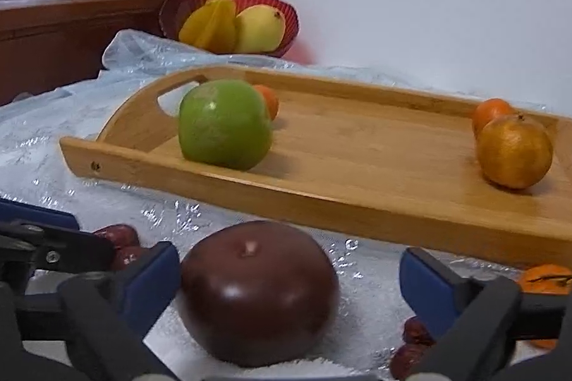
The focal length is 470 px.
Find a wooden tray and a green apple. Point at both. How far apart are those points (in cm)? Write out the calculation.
Wooden tray: at (359, 160), depth ≈ 31.8 cm
Green apple: at (226, 129), depth ≈ 25.6 cm
Gap in the image plane ≈ 8.4 cm
Depth gap = 31.8 - 25.6 = 6.2 cm
Total distance = √(gap in the image plane² + depth gap²) = √(8.4² + 6.2²) = 10.4 cm
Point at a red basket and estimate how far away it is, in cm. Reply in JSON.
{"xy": [180, 1], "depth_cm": 71.8}
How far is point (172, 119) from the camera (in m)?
0.346
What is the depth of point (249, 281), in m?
0.155
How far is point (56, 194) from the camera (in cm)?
26.1
